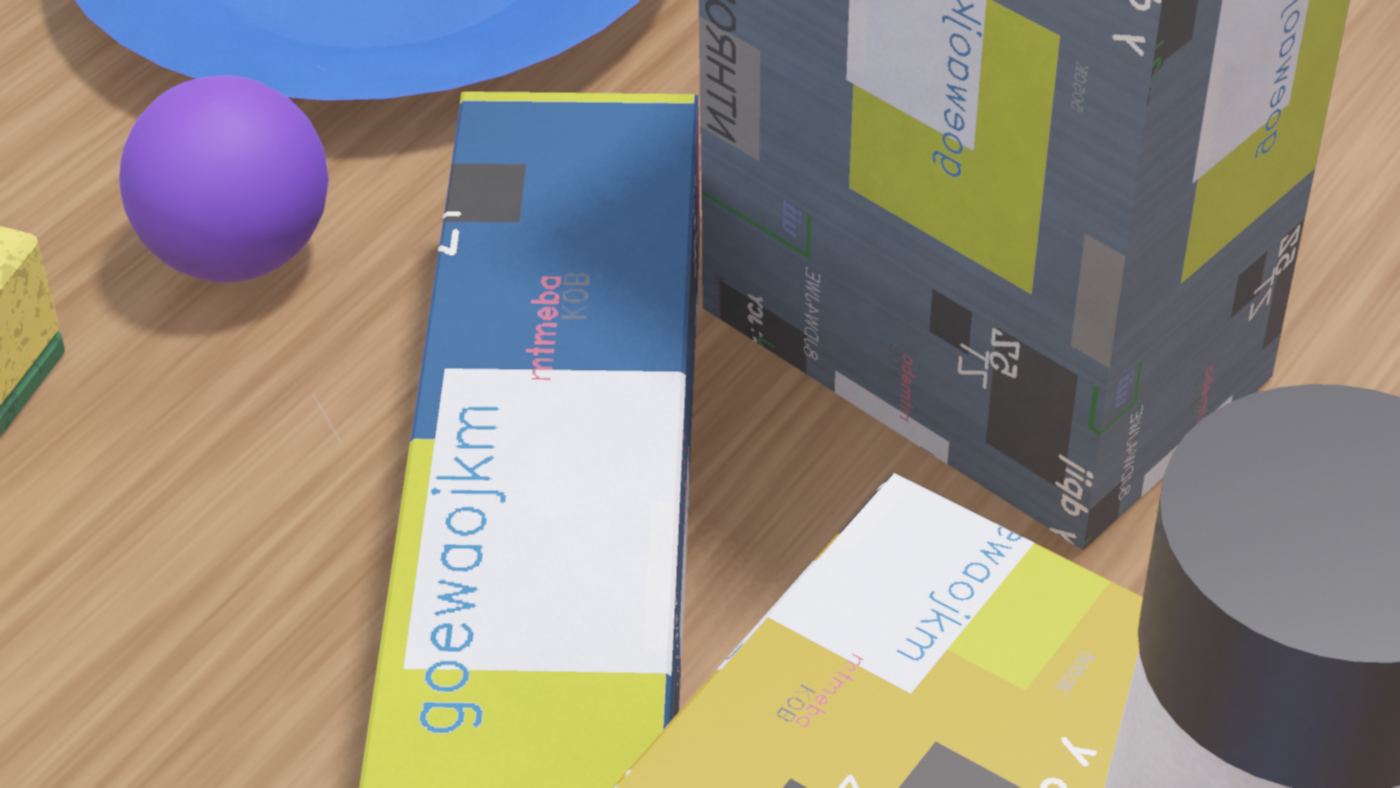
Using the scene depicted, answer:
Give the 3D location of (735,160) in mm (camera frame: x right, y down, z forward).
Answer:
(7, -47, 524)

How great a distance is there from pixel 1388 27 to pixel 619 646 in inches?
11.28

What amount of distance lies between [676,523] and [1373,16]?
260 millimetres

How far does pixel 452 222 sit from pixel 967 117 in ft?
0.371

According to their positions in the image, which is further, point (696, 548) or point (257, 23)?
point (257, 23)

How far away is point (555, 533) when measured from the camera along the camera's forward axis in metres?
0.465

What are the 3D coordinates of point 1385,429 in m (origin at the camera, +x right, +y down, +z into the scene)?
(0.057, 0.003, 0.218)

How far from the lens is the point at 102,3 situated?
0.615 m

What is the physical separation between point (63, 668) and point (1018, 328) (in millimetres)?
191

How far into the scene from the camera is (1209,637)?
8.19 inches

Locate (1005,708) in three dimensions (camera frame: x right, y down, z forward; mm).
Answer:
(45, 46, 388)

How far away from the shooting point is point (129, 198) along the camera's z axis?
0.549 m

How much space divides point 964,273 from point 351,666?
5.40 inches

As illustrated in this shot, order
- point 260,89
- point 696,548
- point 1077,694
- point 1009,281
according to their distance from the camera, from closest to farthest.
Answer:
point 1077,694 < point 1009,281 < point 696,548 < point 260,89

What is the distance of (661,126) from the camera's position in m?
0.543

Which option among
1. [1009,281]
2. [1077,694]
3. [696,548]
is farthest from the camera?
[696,548]

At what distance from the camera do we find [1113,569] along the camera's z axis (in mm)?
511

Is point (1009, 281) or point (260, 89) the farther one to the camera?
point (260, 89)

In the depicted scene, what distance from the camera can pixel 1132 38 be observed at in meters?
0.427

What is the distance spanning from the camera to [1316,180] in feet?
1.936

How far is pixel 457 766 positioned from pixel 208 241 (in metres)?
0.160

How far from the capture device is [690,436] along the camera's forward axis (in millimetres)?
530

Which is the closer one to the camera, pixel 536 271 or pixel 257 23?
pixel 536 271
